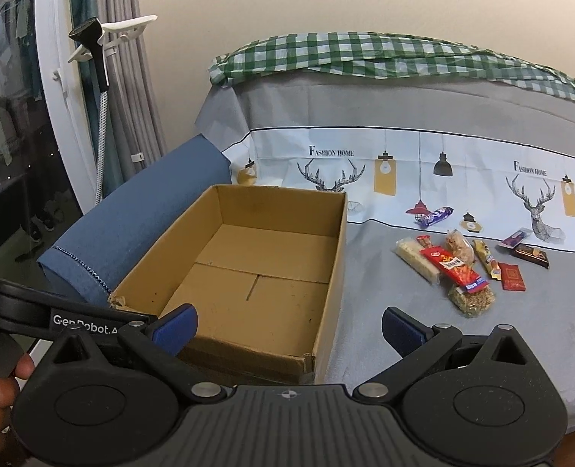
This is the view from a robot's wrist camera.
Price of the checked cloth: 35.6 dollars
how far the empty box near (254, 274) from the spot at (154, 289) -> 17.6 centimeters
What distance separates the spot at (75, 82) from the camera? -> 75.1 centimeters
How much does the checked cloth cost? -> 35.6 dollars
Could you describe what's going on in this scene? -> A black two-fingered gripper with blue pads reaches toward an open, empty cardboard box sitting on a grey sofa. To the right of the box, a loose group of small, colorful packaged items lies on the seat. Behind them is a white cover printed with deer heads and lamps, and a green checked cloth is draped along the top.
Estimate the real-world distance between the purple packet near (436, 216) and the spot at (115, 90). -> 101.3 centimeters
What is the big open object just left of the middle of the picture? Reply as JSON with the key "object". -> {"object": "cardboard box"}
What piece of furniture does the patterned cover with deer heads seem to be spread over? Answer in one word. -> Sofa
